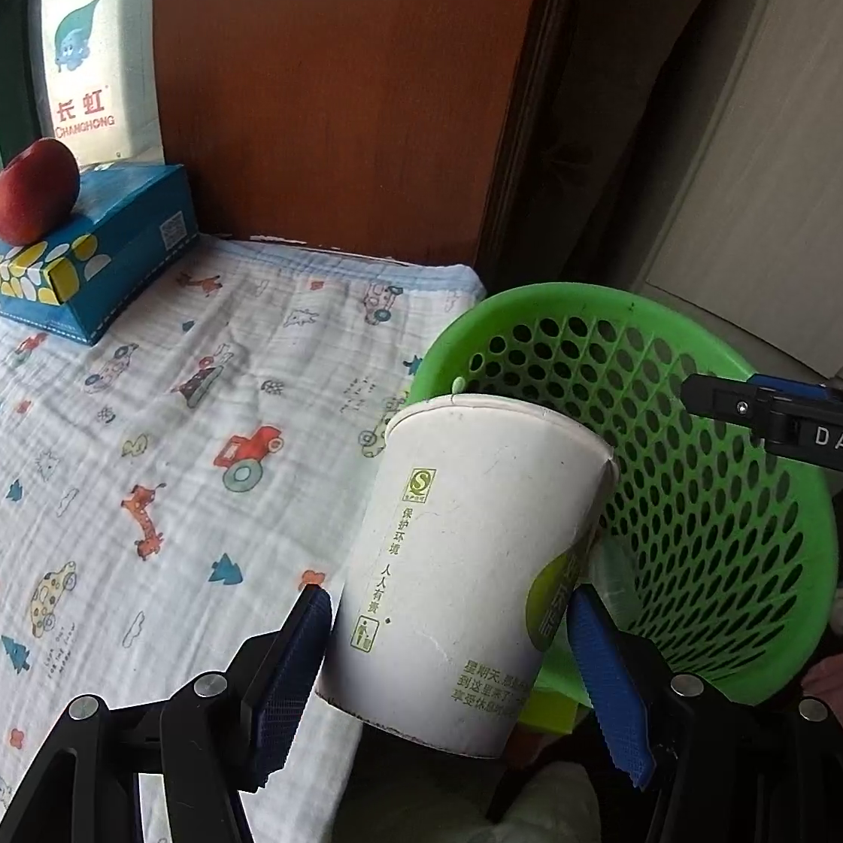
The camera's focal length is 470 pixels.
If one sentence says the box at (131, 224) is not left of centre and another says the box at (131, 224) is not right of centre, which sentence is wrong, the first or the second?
the first
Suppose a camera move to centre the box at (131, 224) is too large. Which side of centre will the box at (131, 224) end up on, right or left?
right
